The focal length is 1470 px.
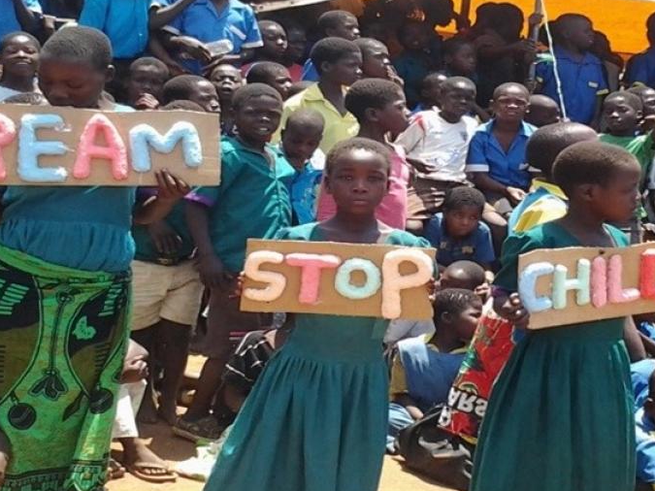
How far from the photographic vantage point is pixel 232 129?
22.9 feet

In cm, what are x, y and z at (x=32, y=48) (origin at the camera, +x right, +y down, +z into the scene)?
(-152, -102, 766)

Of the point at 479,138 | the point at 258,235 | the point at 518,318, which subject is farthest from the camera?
the point at 479,138

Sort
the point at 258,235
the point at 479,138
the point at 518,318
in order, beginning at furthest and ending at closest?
the point at 479,138 > the point at 258,235 > the point at 518,318

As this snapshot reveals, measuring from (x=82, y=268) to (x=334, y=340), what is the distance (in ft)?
2.85

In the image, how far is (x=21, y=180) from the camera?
15.5ft

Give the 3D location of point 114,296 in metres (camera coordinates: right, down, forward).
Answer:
(-0.72, 0.17, 5.02)

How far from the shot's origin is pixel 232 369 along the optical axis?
659 cm

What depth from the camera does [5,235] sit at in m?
4.93

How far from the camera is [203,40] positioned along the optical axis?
9.30 meters

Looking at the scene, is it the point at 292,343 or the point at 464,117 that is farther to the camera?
the point at 464,117

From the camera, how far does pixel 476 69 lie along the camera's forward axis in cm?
1069

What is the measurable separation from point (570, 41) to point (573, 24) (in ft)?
0.40

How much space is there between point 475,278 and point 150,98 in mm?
2010

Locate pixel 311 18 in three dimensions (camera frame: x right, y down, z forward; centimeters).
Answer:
(-12, -165, 1070)

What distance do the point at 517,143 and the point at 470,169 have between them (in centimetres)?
37

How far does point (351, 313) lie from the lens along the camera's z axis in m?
4.71

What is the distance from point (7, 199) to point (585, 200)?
6.33ft

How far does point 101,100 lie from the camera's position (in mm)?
5551

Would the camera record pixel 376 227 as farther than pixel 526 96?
No

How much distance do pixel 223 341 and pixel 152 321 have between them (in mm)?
341

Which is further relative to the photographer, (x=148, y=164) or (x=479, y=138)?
(x=479, y=138)

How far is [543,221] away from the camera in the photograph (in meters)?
5.11
